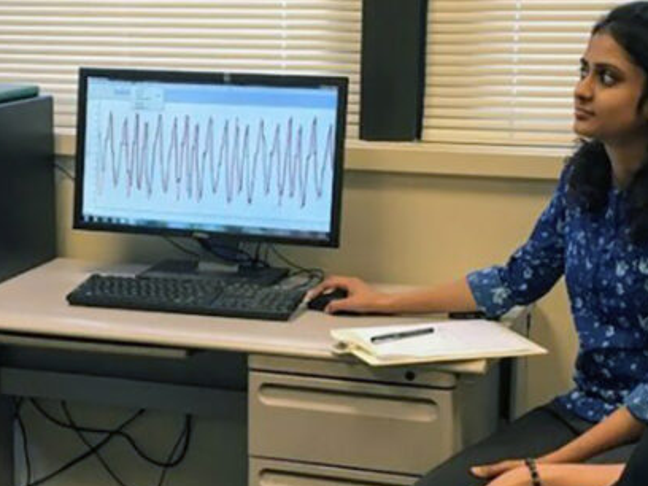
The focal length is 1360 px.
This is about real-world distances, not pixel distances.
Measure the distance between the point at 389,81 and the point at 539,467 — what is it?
1.14 metres

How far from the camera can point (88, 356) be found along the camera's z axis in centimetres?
307

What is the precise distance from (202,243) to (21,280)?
0.39 m

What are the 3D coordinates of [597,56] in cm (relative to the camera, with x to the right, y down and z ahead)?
(45, -30, 227)

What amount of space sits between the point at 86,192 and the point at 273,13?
56 centimetres

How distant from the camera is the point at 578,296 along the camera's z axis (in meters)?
2.43

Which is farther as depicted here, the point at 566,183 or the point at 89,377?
the point at 89,377

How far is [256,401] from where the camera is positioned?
7.86ft

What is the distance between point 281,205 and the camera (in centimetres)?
274

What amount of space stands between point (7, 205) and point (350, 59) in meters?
0.79

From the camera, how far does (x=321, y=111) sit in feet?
8.85

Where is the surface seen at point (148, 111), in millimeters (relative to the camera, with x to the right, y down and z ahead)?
(-362, -269, 2801)

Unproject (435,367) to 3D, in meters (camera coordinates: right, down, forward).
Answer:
(0.19, 0.21, 2.28)

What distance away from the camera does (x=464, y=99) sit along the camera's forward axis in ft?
9.43

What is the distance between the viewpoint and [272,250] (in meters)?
2.97

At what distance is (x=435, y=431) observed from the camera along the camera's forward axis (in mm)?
2313

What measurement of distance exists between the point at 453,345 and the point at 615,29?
1.91 ft

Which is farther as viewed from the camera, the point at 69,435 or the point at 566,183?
the point at 69,435

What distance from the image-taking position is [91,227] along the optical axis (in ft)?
9.40

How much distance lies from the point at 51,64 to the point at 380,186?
0.84 m
